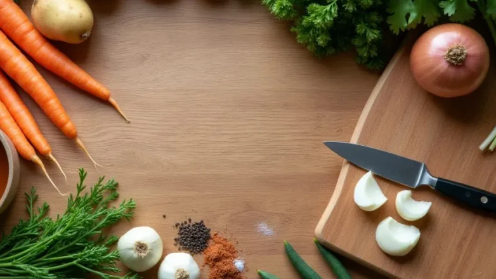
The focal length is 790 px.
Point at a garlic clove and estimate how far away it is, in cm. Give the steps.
Position in the image: (396, 236)
Endpoints: (375, 231), (417, 242)
Size in the image = √((417 - 375)² + (242 - 231)²) = 43 px
Actual size ≈ 4.0 cm
Distance from the camera = focal length · actual size / size in the image = 790 · 4.0 / 43 = 73.5 cm
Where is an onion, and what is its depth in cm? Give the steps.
Position in the image: (450, 60)
Endpoints: (411, 66), (489, 54)
Size in the image = √((489 - 411)² + (66 - 54)²) = 79 px
Actual size ≈ 7.2 cm
Distance from the camera = focal length · actual size / size in the image = 790 · 7.2 / 79 = 72.0 cm
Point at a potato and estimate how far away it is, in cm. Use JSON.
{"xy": [62, 16], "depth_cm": 74.5}
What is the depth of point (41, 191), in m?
0.766
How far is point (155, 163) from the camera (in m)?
0.771
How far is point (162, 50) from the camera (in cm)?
78.0
